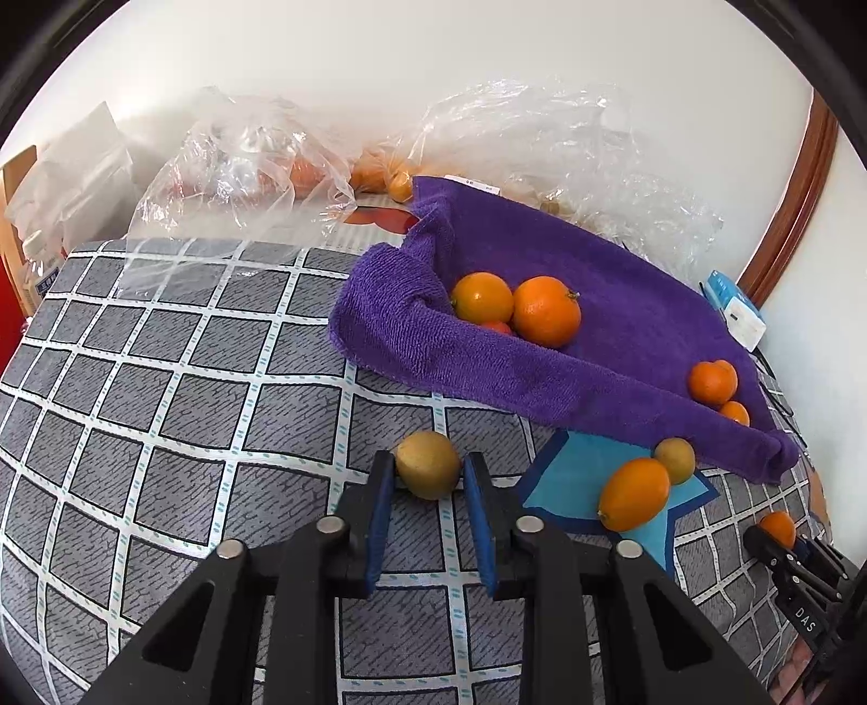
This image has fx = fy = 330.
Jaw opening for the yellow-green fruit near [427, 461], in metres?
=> approximately 0.022 m
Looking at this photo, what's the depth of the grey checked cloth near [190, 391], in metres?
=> approximately 0.121 m
